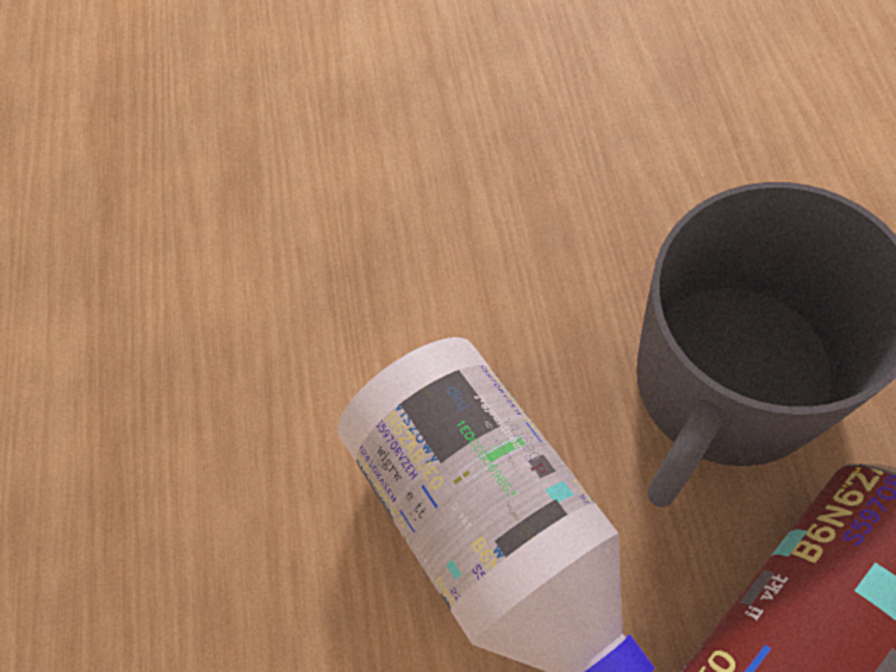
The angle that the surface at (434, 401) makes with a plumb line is 80°.
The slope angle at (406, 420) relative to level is 12°.
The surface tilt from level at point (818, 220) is 89°.
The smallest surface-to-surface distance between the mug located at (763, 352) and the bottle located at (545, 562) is 1.6 cm.
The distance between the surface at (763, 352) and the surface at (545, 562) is 14.8 cm.
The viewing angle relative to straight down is 24°.
